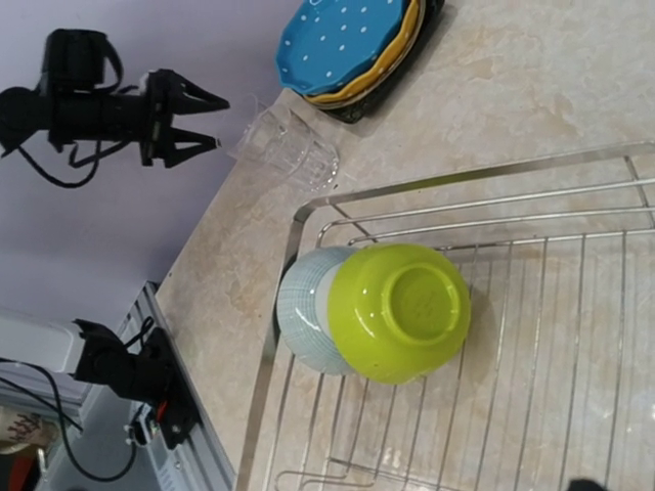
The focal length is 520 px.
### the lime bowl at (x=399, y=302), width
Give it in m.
Probably around 0.105 m.

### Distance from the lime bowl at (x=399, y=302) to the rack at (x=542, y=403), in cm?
Roughly 13.2 cm.

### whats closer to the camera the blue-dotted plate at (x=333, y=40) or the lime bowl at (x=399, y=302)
The lime bowl.

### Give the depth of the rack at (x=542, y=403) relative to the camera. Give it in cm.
Estimated at 35.6 cm.

